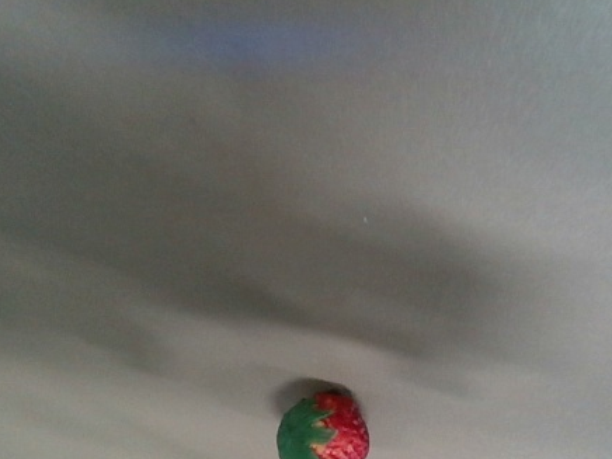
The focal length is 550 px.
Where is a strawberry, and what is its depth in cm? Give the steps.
Location: (322, 433)
Edge pixels: (281, 458), (365, 424)
Size in the image = √((365 - 281)² + (458 - 424)²) = 91 px
True size ≈ 3.2 cm
Distance = focal length · true size / size in the image = 550 · 3.2 / 91 = 19.3 cm
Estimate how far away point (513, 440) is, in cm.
21.1
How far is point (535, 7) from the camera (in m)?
0.12
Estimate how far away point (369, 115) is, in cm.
14.0
